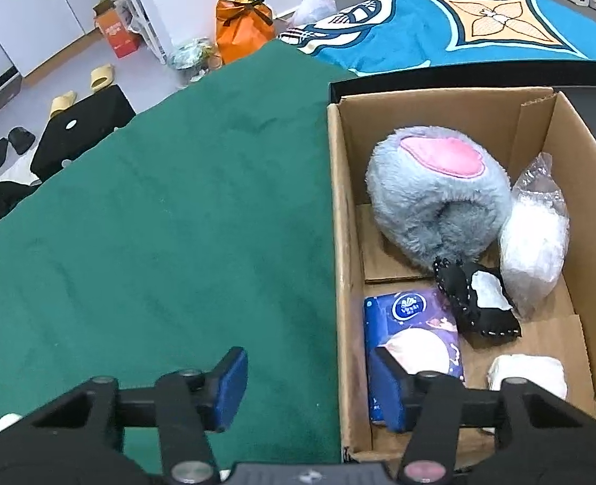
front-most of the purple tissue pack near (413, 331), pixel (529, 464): Pixel (529, 464).
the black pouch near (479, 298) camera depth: 196 millimetres.
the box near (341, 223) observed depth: 176 millimetres.
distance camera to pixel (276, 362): 256 millimetres.
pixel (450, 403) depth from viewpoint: 80 millimetres.
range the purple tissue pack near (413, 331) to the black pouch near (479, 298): 40 millimetres.
